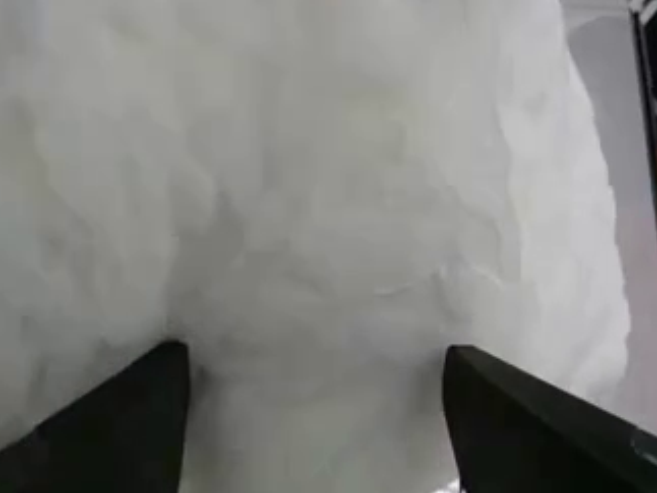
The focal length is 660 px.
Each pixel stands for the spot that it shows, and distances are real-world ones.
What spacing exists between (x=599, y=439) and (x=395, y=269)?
0.051 metres

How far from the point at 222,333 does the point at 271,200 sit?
0.96 inches

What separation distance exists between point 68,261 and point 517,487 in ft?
0.222

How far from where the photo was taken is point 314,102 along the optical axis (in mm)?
122

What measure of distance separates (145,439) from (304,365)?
3.7 cm

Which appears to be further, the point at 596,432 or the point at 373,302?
the point at 373,302

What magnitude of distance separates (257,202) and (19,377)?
0.048m

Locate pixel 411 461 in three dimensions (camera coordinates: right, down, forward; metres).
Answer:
(0.015, 0.040, 0.123)

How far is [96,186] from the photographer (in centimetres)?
9.7

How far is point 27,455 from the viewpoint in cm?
6.5

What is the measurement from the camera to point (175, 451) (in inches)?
3.74

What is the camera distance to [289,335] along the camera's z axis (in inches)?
4.39

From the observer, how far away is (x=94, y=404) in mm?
79

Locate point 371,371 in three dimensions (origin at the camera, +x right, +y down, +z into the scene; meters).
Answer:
(0.007, 0.022, 0.117)

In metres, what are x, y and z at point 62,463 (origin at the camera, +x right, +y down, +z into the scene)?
(-0.027, 0.022, 0.063)

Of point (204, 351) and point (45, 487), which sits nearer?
point (45, 487)

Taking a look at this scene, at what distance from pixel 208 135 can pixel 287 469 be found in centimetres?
5.9

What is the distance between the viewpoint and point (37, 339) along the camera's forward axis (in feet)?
0.289

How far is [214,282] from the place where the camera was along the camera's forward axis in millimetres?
109

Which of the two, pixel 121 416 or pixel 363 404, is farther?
pixel 363 404

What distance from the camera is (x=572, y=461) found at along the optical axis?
73 millimetres
